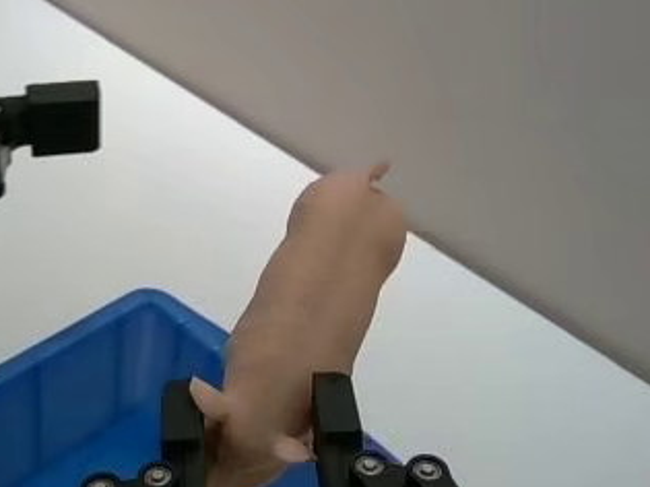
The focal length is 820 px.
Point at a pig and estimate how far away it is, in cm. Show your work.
Location: (304, 322)
Edges: (242, 317), (352, 369)
Apparent size = √((352 − 242)² + (369 − 317)²) = 122 px
Physical size ≈ 2.7 cm
Distance from the camera = focal length × physical size ÷ apparent size = 820 × 2.7 ÷ 122 = 18.1 cm
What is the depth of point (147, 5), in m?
0.724
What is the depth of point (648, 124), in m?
0.450
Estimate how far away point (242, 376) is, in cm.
17.2
